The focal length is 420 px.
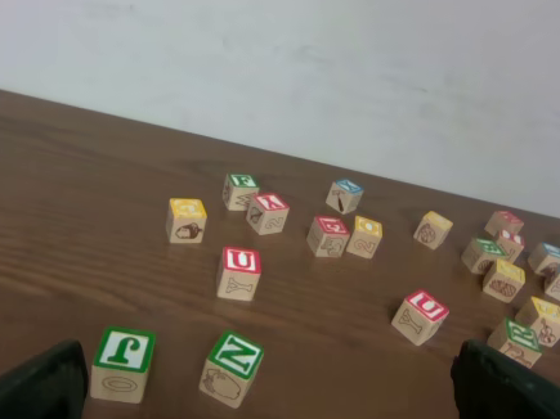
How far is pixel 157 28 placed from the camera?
533 mm

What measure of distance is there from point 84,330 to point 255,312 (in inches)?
4.99

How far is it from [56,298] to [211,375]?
0.13 meters

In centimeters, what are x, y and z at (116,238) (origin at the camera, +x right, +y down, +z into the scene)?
(-14.5, 2.6, 36.5)

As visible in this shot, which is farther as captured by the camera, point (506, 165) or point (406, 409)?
point (506, 165)

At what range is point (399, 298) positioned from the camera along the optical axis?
1.322 ft

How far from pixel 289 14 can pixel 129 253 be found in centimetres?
36.3

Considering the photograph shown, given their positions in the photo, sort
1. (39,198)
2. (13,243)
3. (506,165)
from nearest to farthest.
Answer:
(13,243) < (39,198) < (506,165)

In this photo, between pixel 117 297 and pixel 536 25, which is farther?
pixel 536 25

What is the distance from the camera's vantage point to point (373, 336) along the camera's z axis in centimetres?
34.9

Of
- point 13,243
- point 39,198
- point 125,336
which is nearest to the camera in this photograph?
point 125,336

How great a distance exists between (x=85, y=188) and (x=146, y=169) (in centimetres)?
8.1

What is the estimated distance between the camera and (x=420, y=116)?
1.996 feet

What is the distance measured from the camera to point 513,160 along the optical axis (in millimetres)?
650

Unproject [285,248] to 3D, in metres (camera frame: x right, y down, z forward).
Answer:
(0.005, 0.040, 0.421)

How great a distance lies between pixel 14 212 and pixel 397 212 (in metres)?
0.44

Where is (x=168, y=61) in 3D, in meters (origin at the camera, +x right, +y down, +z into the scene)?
(-0.149, -0.197, 0.554)

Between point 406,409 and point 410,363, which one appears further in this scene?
point 410,363

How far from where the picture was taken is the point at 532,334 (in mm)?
358

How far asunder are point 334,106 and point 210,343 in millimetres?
404

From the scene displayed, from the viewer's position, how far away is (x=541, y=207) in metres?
0.70

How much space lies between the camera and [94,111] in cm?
58.1

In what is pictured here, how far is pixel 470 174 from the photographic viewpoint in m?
0.66
